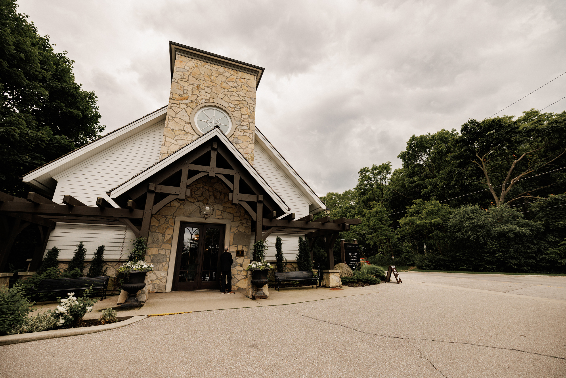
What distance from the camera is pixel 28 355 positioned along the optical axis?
2.88 meters

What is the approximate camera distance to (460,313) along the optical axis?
5.05 metres

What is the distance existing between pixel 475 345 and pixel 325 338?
2.11m

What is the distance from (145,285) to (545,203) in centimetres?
2779

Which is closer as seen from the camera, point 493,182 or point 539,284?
point 539,284

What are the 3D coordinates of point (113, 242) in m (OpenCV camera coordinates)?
(-5.99, 1.91, 8.19)

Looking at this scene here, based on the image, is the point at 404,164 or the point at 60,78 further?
the point at 404,164

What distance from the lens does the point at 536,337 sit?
3.60 metres

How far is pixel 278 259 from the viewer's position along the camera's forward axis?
9906 millimetres

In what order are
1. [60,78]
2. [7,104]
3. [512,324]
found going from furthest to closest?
[60,78], [7,104], [512,324]

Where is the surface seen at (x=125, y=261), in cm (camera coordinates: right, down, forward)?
(-553, 253, 808)

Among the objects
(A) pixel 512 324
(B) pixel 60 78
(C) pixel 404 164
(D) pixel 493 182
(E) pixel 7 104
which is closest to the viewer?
(A) pixel 512 324

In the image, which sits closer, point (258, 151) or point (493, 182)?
point (258, 151)

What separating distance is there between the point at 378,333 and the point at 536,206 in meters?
24.9

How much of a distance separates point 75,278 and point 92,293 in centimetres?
109

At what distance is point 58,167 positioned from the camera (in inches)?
304

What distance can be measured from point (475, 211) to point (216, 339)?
24.4 meters

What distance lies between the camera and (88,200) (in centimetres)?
816

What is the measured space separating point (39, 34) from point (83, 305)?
55.0 feet

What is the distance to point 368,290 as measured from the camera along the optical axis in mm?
8438

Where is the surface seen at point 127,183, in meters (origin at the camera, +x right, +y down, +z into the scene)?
(-4.26, -0.15, 6.30)

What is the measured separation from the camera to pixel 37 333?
3.49m

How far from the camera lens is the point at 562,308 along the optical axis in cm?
549
